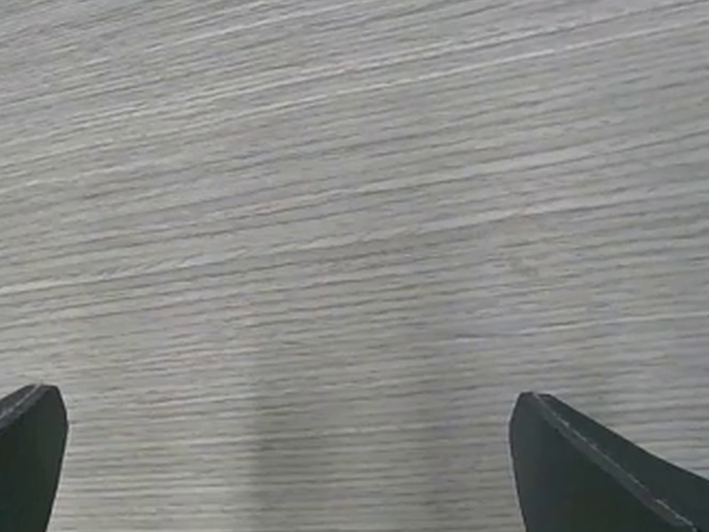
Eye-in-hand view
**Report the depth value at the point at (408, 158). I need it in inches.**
about 9 in

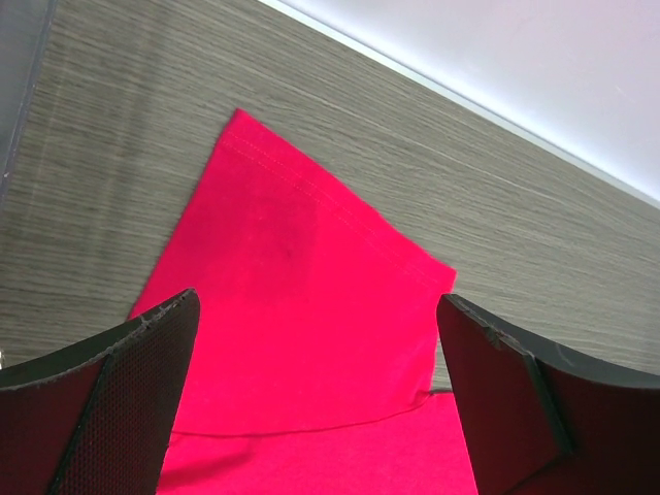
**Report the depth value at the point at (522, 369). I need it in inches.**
about 3 in

